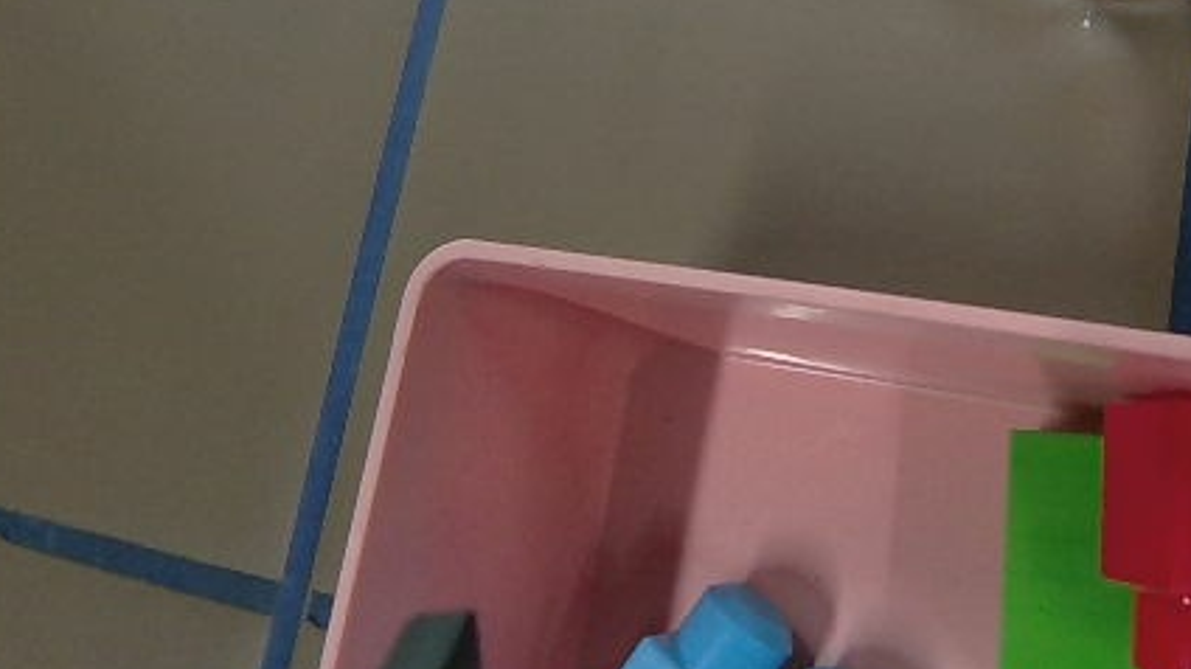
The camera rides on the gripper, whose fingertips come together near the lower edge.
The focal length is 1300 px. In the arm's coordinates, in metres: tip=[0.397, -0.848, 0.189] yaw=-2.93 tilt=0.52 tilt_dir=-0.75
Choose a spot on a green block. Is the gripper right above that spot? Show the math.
Green block: pixel (1066, 636)
Where the gripper would land: (1043, 621)
Offset right in the picture: about 0.005 m
Offset up in the picture: about -0.003 m
Picture right, in the arm's axes = (cos(yaw), sin(yaw)) = (cos(-2.93), sin(-2.93)) = (-0.978, -0.210)
Picture up, in the arm's axes = (-sin(yaw), cos(yaw)) = (0.210, -0.978)
Move = offset right * picture right + offset up * picture up = 0.005 * (-0.978, -0.210) + (-0.003) * (0.210, -0.978) = (-0.006, 0.002) m
Target = tip + move = (0.397, -0.848) + (-0.006, 0.002) = (0.391, -0.846) m
Length of the move = sqrt((-0.006)^2 + 0.002^2) = 0.006 m
Lined up (within 0.02 m)? 0.006 < 0.02, so yes
